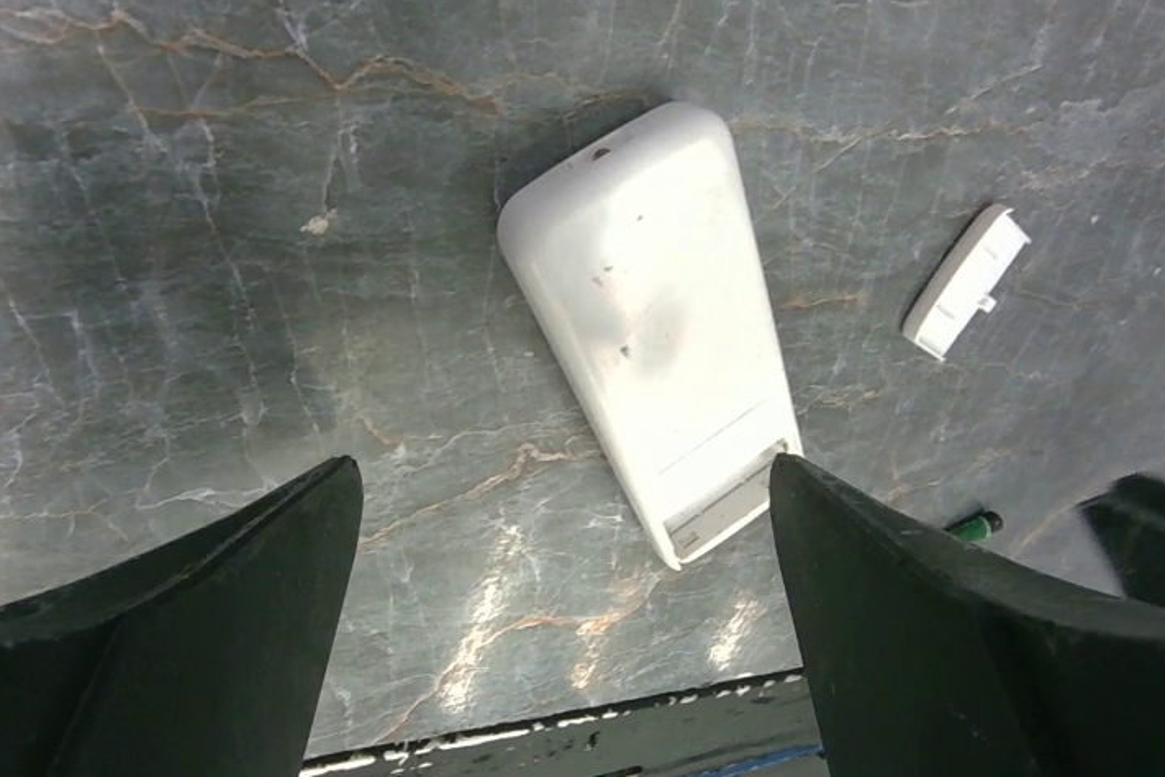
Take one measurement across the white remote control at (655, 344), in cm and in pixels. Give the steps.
True size ≈ 5.3 cm
Edge pixels: (571, 387), (765, 288)
Size in pixels = √((765 - 571)² + (387 - 288)²) = 218 px
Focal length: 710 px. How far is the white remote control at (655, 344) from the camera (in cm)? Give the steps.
Depth = focal length × true size / size in pixels = 710 × 5.3 / 218 = 17.3 cm
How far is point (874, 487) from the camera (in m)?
0.28
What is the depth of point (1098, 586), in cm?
48.4
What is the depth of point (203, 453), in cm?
14.8
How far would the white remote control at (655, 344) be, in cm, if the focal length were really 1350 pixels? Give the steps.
Depth = focal length × true size / size in pixels = 1350 × 5.3 / 218 = 32.8 cm
